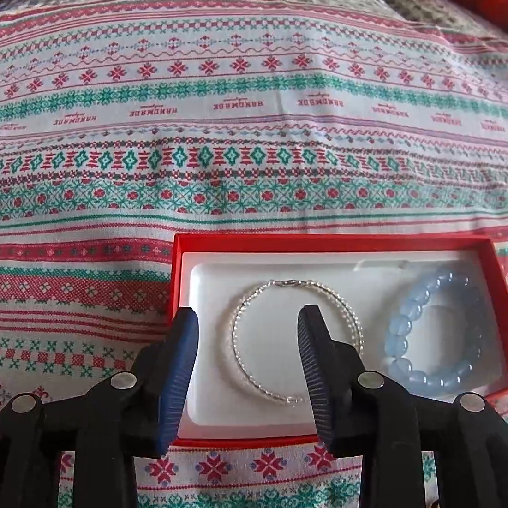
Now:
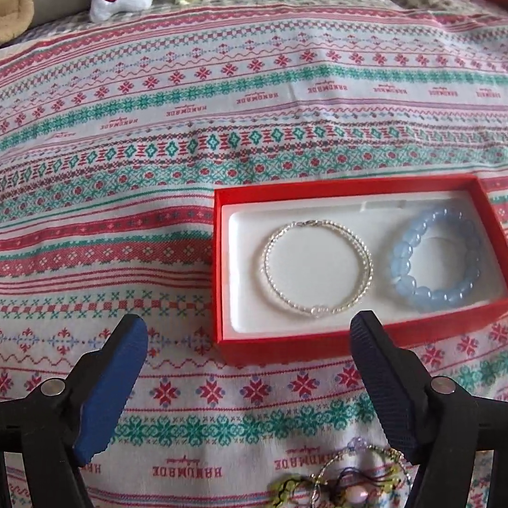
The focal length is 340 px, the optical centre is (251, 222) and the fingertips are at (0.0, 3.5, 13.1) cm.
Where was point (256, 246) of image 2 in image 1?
[223, 309]
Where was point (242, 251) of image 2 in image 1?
[205, 315]
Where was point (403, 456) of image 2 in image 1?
out of view
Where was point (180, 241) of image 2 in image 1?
[131, 282]
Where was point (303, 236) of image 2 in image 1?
[281, 298]
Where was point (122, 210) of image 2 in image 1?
[66, 234]
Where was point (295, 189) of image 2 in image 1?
[277, 240]
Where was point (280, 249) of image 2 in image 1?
[252, 315]
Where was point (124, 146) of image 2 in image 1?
[75, 151]
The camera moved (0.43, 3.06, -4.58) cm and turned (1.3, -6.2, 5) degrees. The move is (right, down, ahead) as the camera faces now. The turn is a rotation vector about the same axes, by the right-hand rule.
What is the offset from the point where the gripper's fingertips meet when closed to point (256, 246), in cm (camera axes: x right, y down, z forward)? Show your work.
In image 1: (223, 309)
Lens distortion: small
Corrected for the turn = (223, 309) rotated by (-1.3, 6.2, -5) degrees = (268, 318)
Shift in y = 318 - 246 = 72 px
Pixels from centre = 318 - 222 = 96 px
Depth = (focal length * move down - pixels from centre * move ahead) / shift = (340 * 3.06 - 96 * (-4.58)) / 72 = (1040.4 - (-439.68)) / 72 = 1480.08 / 72 = 20.6 cm
Right of the camera = (x - centre x) * depth / focal length = (256 - 251) * 20.6 / 340 = 0.3 cm
Down from the camera = (y - centre y) * depth / focal length = (246 - 222) * 20.6 / 340 = 1.5 cm
From the fingertips = (right, down, depth) - fingertips = (0.3, 1.5, 20.6) - (0.0, 3.5, 13.1) = (0.3, -2.0, 7.5) cm
Would closing now pinch that exact spot? no
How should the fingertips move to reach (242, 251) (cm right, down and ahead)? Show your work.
In image 1: (205, 315)
Lens distortion: small
Corrected for the turn = (205, 315) rotated by (-1.3, 6.2, -5) degrees = (250, 325)
Shift in y = 325 - 251 = 74 px
Pixels from centre = 325 - 222 = 103 px
Depth = (focal length * move down - pixels from centre * move ahead) / shift = (340 * 3.06 - 103 * (-4.58)) / 74 = (1040.4 - (-471.74)) / 74 = 1512.14 / 74 = 20.4 cm
Right of the camera = (x - centre x) * depth / focal length = (242 - 251) * 20.4 / 340 = -0.5 cm
Down from the camera = (y - centre y) * depth / focal length = (251 - 222) * 20.4 / 340 = 1.7 cm
From the fingertips = (right, down, depth) - fingertips = (-0.5, 1.7, 20.4) - (0.0, 3.5, 13.1) = (-0.5, -1.8, 7.3) cm
Would closing now pinch that exact spot? no
